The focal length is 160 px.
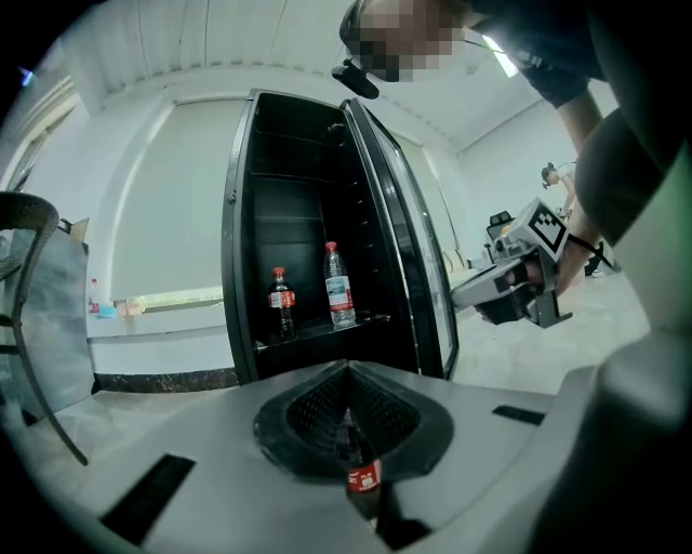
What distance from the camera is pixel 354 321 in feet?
1.351

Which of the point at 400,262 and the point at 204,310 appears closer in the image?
the point at 400,262

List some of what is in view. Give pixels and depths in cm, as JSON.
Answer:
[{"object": "open fridge", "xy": [307, 227], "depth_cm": 64.2}]

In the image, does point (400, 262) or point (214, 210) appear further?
point (214, 210)

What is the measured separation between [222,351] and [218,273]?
47.7 cm

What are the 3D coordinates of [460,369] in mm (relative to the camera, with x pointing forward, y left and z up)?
(472, -420, -331)

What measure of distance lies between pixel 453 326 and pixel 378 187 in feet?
1.851

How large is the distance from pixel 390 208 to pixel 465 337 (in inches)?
32.99

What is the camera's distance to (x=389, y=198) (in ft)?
1.248

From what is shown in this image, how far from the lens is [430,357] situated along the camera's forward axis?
0.316 meters

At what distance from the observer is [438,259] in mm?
586

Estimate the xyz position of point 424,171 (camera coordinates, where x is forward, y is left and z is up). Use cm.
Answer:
(205.7, -121.0, 163.1)

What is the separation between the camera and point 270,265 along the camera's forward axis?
55.9 centimetres

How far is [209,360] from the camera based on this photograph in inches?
22.90

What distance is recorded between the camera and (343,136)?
1.620 ft

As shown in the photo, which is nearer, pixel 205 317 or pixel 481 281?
pixel 481 281

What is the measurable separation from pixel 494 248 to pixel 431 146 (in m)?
2.062

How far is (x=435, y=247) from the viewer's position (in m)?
0.598
